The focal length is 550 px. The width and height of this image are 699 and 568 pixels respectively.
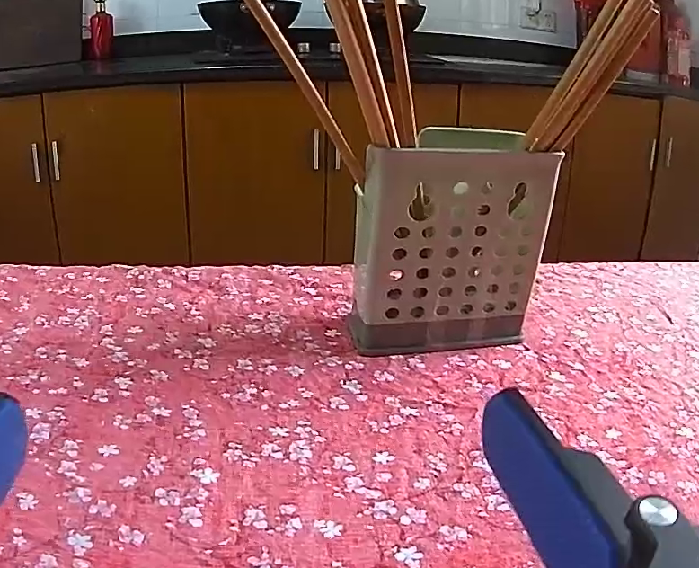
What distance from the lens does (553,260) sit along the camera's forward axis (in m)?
1.748

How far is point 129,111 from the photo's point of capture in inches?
50.39

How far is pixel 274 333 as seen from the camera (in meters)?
0.392

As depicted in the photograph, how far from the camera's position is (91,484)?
23.8 cm

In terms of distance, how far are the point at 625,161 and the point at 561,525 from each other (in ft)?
6.087

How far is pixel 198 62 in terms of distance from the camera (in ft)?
4.427

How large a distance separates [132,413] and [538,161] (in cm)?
29.0

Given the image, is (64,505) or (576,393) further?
(576,393)

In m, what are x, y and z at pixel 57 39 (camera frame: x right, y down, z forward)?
(-0.976, -0.837, 1.556)

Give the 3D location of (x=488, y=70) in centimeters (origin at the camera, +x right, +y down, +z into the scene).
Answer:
(41.4, -59.5, 146.5)

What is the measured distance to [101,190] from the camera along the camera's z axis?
1.348m

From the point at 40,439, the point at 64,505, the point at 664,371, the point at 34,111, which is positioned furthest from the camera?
the point at 34,111

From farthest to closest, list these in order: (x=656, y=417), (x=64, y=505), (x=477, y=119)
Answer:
(x=477, y=119) > (x=656, y=417) > (x=64, y=505)

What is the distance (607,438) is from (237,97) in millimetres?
1255

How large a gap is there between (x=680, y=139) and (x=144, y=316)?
192.0 cm

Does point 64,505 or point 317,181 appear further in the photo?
point 317,181

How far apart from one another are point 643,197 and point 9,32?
89.82 inches

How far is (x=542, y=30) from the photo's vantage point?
1.971 metres

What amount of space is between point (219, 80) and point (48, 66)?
0.674 m

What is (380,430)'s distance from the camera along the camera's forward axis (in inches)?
11.92

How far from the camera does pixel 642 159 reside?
1661 millimetres

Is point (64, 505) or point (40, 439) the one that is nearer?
point (64, 505)

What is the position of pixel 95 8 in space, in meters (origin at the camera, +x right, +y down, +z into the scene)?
(-0.853, -0.956, 1.592)
